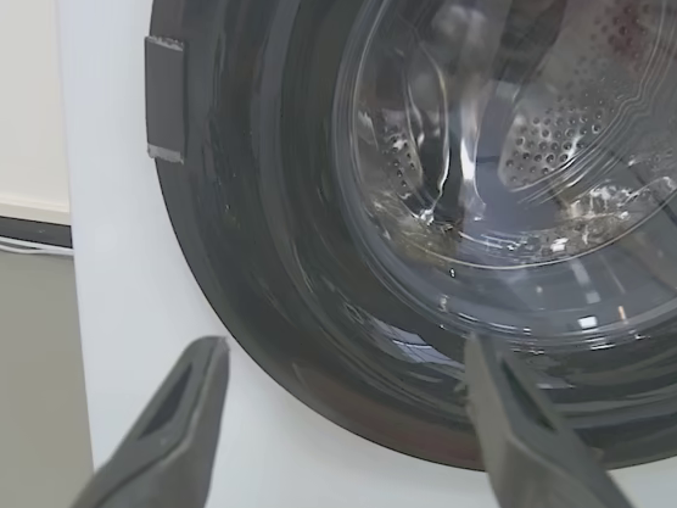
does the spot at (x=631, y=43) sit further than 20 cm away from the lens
yes
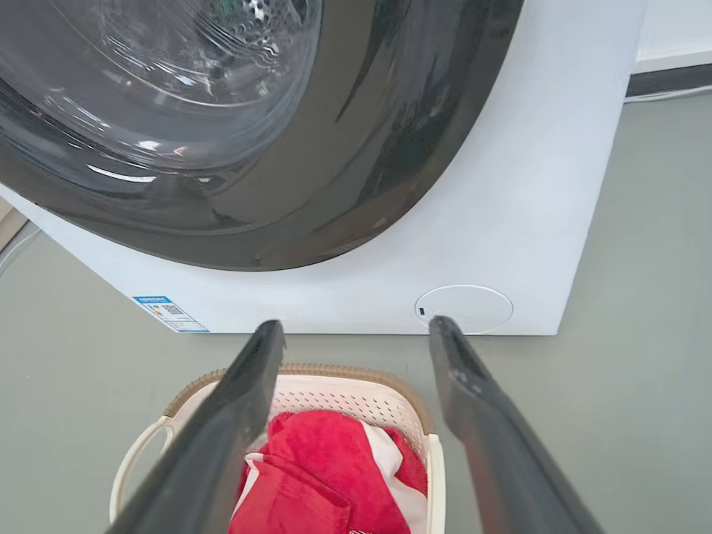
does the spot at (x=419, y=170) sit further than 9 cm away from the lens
yes
